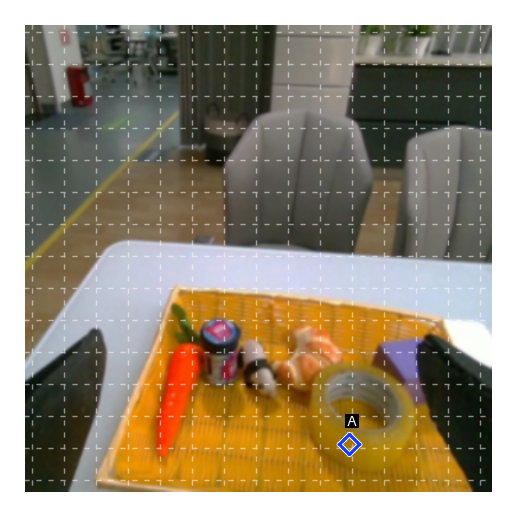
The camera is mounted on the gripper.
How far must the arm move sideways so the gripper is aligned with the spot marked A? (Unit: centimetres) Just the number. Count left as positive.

-12.2

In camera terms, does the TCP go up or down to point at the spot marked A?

down

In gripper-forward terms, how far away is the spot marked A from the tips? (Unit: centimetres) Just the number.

17.2

